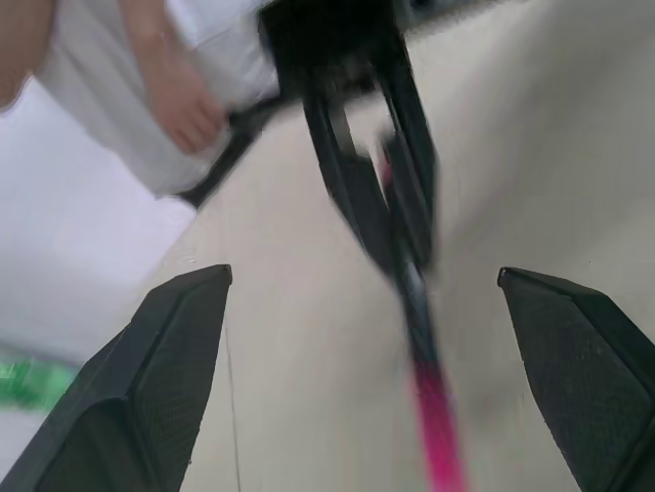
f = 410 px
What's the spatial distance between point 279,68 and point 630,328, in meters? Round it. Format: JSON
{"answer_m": 0.12}

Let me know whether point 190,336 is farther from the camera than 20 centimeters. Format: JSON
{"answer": false}

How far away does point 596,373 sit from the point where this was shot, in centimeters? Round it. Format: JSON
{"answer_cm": 7}

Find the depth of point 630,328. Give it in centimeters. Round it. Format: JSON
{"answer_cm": 7}

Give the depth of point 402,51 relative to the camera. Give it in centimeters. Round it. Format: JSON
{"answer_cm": 13}

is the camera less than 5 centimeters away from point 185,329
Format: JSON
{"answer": false}

